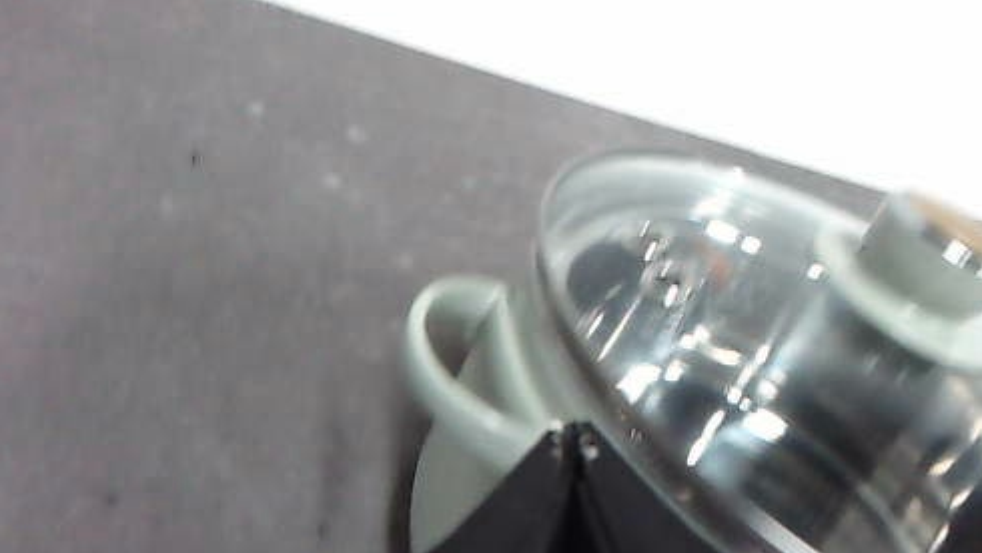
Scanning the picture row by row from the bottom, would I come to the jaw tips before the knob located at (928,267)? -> yes
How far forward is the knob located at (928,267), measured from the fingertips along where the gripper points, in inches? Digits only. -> 5.6
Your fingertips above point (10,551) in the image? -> yes
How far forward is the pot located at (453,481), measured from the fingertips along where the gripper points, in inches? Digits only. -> 5.4
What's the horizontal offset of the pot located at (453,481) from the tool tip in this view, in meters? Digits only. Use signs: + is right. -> -0.038
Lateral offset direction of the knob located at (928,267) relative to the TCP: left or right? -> right
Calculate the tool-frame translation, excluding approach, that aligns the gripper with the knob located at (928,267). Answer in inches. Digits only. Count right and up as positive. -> 4.2, -0.9
